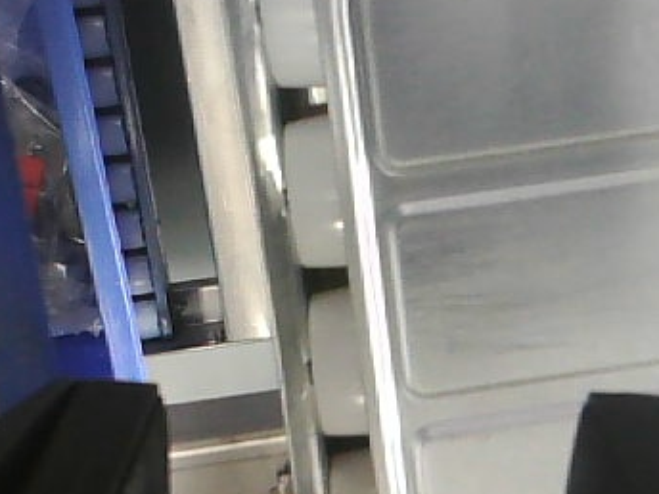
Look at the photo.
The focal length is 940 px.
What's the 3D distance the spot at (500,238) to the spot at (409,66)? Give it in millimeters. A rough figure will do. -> ~34 mm
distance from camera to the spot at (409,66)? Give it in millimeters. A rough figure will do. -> ~155 mm
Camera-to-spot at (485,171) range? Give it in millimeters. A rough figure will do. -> ~161 mm
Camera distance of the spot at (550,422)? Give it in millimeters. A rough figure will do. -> ~170 mm
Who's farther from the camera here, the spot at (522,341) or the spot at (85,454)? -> the spot at (522,341)
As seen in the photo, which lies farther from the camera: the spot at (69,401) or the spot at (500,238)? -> the spot at (500,238)
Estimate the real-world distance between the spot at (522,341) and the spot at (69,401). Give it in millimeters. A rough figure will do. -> ~88 mm
